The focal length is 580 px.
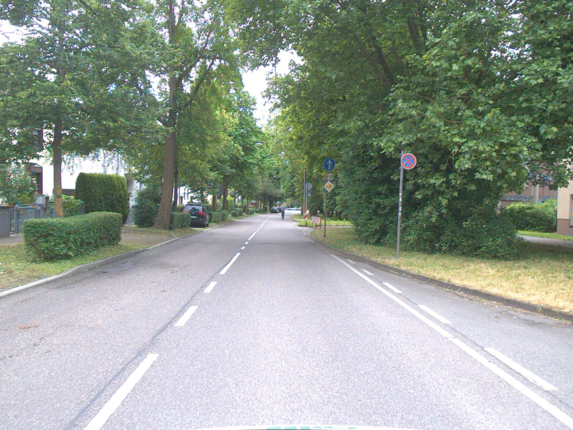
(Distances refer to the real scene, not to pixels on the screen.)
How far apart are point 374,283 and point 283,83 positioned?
16592 millimetres

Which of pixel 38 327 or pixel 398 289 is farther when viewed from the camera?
pixel 398 289

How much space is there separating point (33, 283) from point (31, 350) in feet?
18.0

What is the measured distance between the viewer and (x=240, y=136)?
4982cm

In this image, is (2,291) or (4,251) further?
(4,251)

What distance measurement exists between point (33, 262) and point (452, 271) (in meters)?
9.98

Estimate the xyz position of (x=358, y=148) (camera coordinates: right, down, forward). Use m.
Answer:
(2.77, -2.44, 22.27)

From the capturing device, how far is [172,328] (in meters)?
7.56

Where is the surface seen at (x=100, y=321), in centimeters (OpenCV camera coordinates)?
(-254, 139, 789)

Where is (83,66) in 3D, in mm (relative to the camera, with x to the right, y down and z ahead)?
(-5499, -3839, 15599)

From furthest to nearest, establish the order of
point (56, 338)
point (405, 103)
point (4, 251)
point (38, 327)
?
1. point (405, 103)
2. point (4, 251)
3. point (38, 327)
4. point (56, 338)

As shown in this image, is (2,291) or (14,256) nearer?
(2,291)

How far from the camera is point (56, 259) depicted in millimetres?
14280

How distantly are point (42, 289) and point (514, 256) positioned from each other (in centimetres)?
1340

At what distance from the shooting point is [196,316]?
8.30m

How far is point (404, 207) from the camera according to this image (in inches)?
777

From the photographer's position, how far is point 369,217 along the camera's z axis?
69.8 feet

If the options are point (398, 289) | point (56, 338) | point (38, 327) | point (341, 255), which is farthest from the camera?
point (341, 255)

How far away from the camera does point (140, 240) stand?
24.7m

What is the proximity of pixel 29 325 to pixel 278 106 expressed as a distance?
20.9 metres

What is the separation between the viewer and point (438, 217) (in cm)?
1803

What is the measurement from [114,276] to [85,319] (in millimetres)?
5334

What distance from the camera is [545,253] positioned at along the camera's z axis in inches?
757
